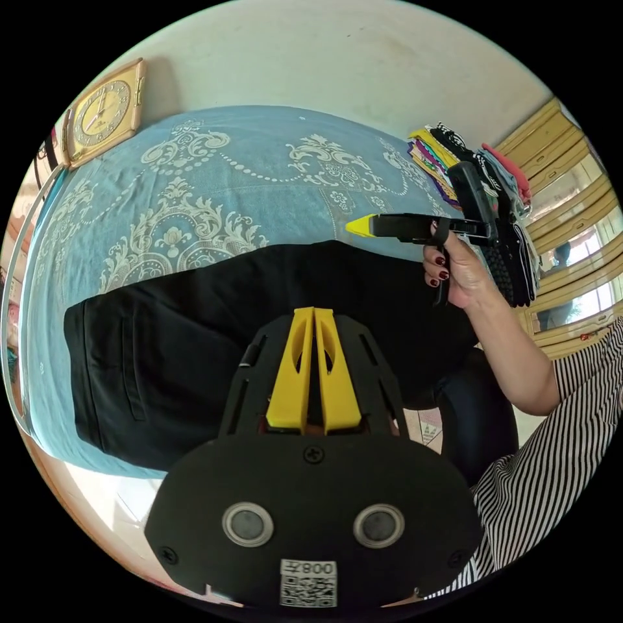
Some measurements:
In this picture, how far from the camera is the surface at (172, 399)?

20.2 centimetres

What is the direct line distance between the surface at (419, 202) and the surface at (171, 348)?

91.3 centimetres

Along the viewing direction, how far away is the surface at (191, 224)?

30.7 centimetres

Work out how far the surface at (171, 348) is from the camera's viewpoint.

22.2 centimetres

Does the gap between the lens and the surface at (434, 423) exceed 80 centimetres? True or false?

true

